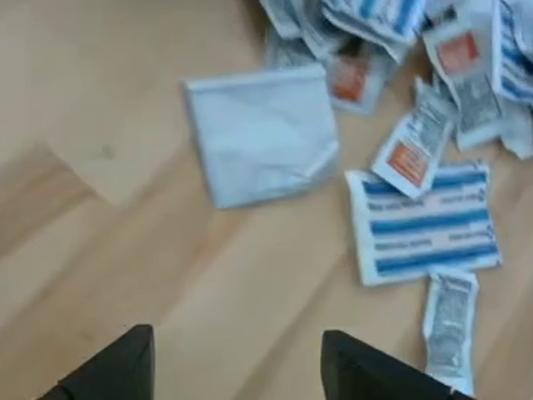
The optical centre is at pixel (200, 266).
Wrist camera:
Operator: If the gripper's fingertips are the origin and the axes are the camera's (x right, y down, z forward), what are the narrow grey sachet's coordinates in inches?
Robot: [4.3, 0.1, 4.7]
Operator: the fingertips are the origin. camera axes are x right, y down, z forward. where is the blue-striped packet, in inches?
Robot: [3.8, -1.6, 4.6]
